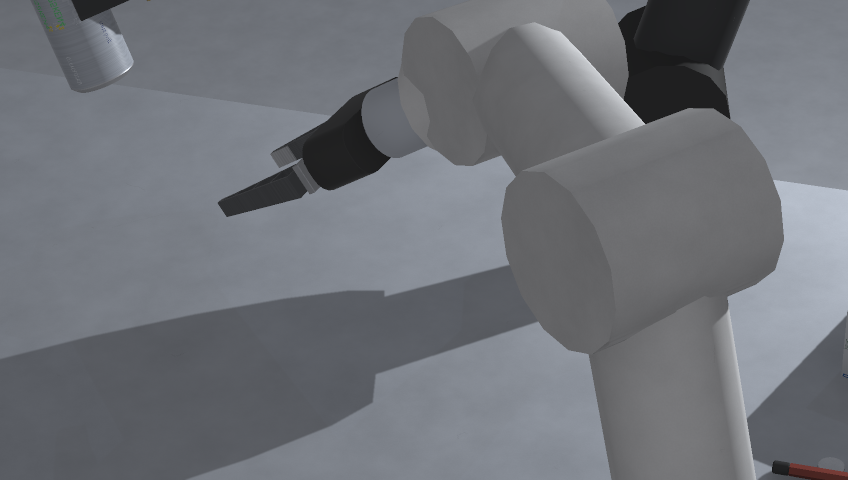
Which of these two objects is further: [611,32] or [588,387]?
[588,387]

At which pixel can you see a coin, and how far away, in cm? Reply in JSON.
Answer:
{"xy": [831, 464], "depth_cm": 153.5}

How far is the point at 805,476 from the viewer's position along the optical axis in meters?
1.52

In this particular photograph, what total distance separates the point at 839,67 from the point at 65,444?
7.711 feet

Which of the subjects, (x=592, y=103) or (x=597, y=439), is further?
(x=597, y=439)

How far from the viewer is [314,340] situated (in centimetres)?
168.1

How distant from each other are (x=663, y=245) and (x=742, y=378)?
0.53m

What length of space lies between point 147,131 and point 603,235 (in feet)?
3.02

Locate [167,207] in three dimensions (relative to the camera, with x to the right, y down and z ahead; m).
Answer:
(-0.218, -0.028, 1.846)

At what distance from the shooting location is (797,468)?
59.95 inches

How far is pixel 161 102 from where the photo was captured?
2.00m

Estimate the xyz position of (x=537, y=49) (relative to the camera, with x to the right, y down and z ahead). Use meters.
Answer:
(0.070, -0.118, 1.348)

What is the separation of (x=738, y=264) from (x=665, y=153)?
0.07 meters

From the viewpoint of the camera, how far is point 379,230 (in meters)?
1.81

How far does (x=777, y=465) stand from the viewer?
1.53m

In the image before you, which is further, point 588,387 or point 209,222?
point 209,222

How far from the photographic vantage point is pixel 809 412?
5.211ft

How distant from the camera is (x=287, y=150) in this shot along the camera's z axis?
1.63m
